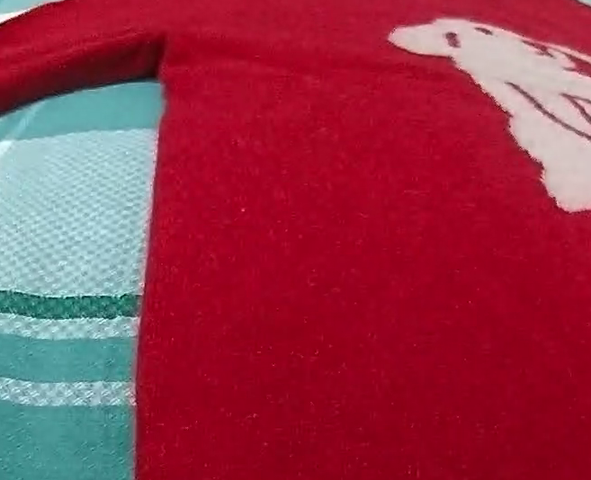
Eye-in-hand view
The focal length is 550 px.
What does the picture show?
A red knitted sweater with a pale animal design lies on a teal and white striped cloth.
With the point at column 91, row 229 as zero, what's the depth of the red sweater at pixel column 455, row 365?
approx. -1.3 inches
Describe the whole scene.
A red knitted garment is spread out flat and fills most of the view, with a sleeve reaching toward the upper left. A pale animal figure is partly visible on it at the upper right. Beneath it, at the left, is a teal cloth with white and darker green stripes.
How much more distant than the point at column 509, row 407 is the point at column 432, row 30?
approx. 6.7 inches
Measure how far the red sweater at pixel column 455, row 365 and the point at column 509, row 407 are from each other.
approx. 0.6 inches
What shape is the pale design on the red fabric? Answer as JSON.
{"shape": "animal's head and neck, like a long-eared dog"}
